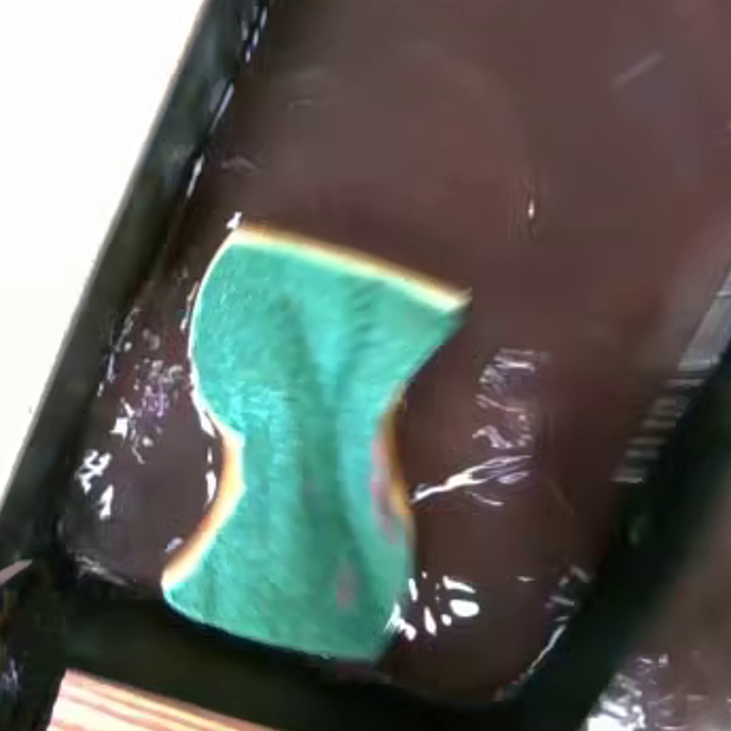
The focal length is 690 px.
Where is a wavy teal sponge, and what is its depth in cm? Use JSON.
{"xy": [323, 323], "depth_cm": 18.6}
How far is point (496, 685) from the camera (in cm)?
24.7
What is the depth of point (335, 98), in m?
0.196
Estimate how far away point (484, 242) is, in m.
0.212
